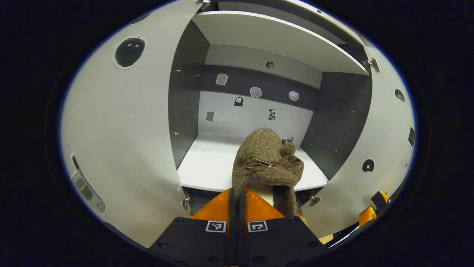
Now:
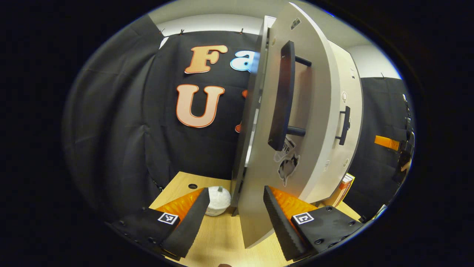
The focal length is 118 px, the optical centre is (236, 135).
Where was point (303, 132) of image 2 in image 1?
moved
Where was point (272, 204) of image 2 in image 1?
on the gripper
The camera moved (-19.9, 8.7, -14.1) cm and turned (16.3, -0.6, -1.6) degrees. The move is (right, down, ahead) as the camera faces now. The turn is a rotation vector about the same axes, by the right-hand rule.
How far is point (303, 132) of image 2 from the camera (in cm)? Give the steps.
In image 1: it moved, so can't triangulate
Estimated depth ≈ 11.8 cm
